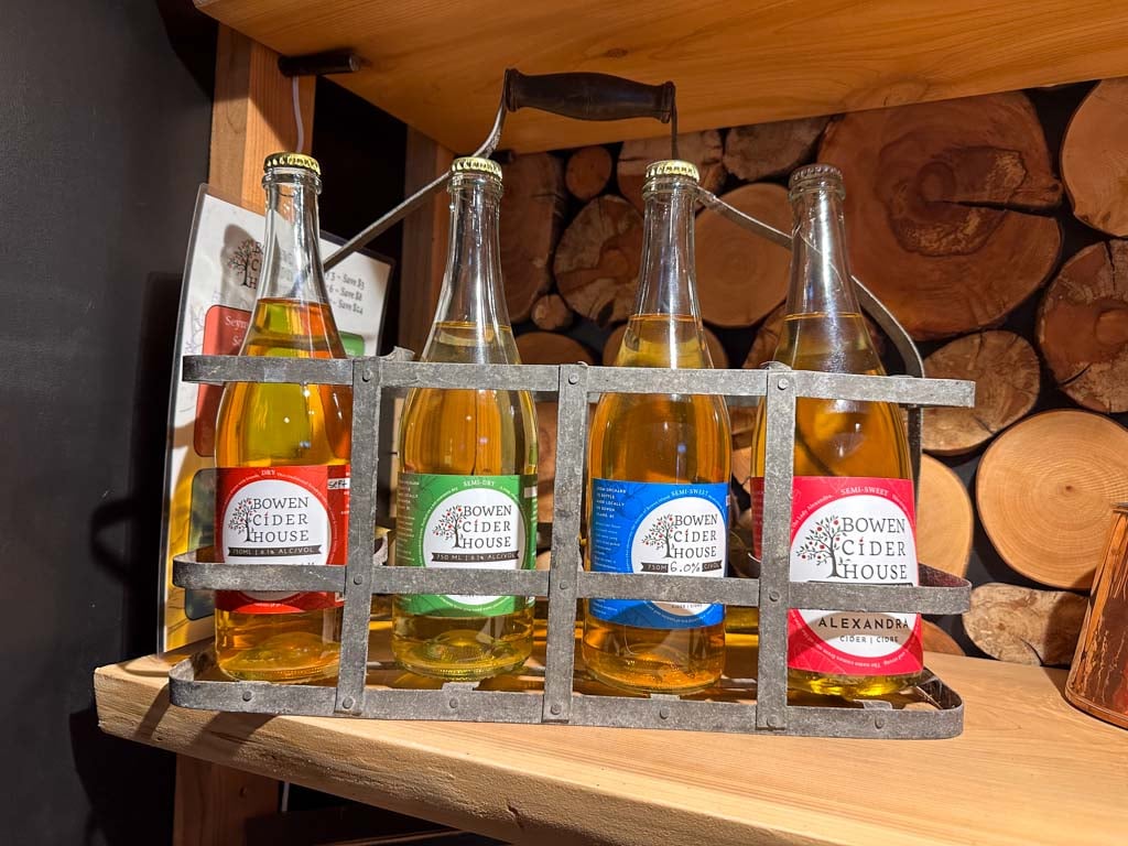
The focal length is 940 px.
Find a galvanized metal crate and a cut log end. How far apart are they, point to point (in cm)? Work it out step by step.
Galvanized metal crate: at (570, 571), depth: about 49.1 cm
Cut log end: at (947, 207), depth: about 69.0 cm
Difference across the image: about 36.7 cm
Depth difference = 69.0 - 49.1 = 19.9 cm
Straight-line distance = sqrt(difference across the image^2 + depth difference^2) = sqrt(36.7^2 + 19.9^2) = 41.7 cm
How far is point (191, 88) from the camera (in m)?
0.652
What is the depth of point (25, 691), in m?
0.560
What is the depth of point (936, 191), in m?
0.693
